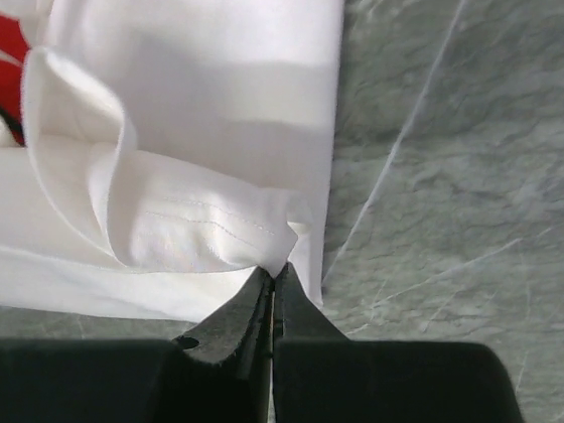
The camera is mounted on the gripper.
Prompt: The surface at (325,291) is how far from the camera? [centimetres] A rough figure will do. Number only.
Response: 24

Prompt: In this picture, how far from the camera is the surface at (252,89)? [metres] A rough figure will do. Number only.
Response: 0.16

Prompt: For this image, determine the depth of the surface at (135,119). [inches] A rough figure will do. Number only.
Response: 7

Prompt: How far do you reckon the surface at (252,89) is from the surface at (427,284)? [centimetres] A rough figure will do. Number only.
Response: 15

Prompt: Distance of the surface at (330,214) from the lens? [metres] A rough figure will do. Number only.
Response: 0.21

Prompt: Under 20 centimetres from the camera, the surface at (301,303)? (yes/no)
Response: yes

